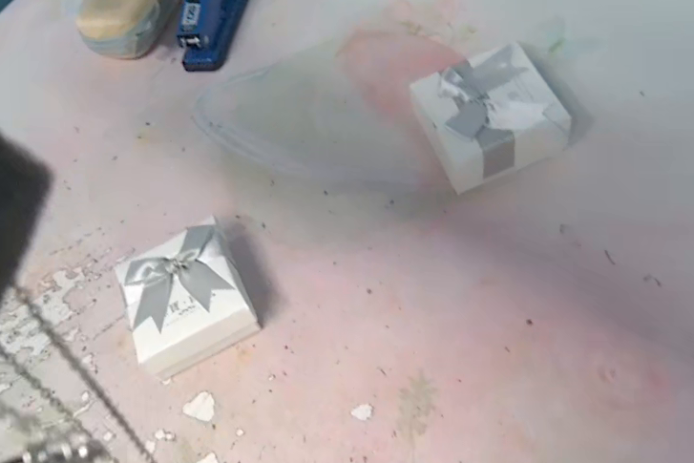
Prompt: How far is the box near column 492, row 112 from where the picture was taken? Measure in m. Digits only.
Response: 0.405

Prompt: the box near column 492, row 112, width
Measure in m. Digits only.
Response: 0.079

